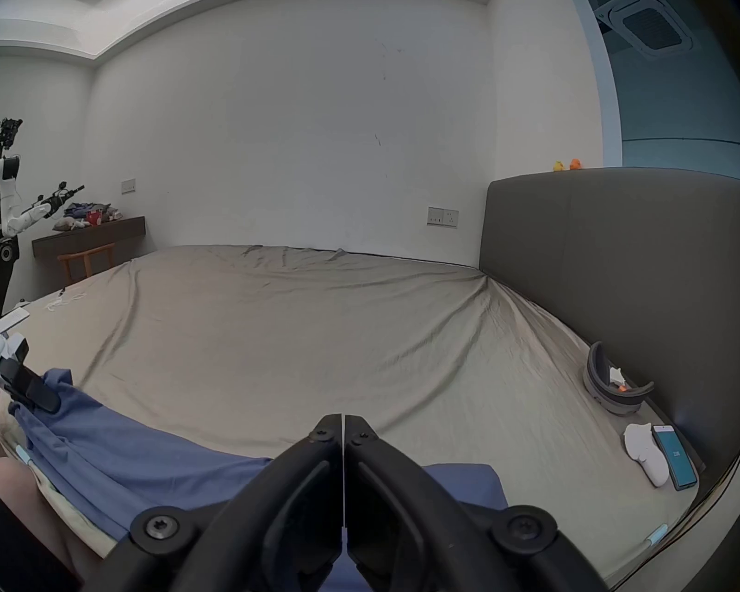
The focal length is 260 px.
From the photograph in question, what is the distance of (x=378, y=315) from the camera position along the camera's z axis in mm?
664

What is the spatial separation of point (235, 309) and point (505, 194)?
1.226 meters

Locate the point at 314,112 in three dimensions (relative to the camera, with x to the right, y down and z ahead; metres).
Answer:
(-0.277, -1.015, 1.201)

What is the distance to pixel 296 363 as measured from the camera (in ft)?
1.420

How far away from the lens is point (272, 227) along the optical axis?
1.412m

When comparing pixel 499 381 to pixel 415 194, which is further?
pixel 415 194

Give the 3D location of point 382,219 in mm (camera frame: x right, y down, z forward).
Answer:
(72, -417, 1402)

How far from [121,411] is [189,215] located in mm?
1555

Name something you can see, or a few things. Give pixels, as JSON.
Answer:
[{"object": "grey headboard", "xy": [620, 263]}, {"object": "shirt", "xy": [132, 455]}, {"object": "phone", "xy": [673, 455]}]

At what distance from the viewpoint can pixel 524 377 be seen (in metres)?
0.438

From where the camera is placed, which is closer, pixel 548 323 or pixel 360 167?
pixel 548 323

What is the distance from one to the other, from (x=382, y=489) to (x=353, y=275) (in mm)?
955

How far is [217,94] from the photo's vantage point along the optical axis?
3.674ft

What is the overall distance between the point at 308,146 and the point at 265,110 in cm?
35.8

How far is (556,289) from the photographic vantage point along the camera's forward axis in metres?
0.736

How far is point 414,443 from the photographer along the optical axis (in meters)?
0.293

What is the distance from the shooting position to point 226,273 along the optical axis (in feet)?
2.925

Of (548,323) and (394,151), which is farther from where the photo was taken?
(394,151)
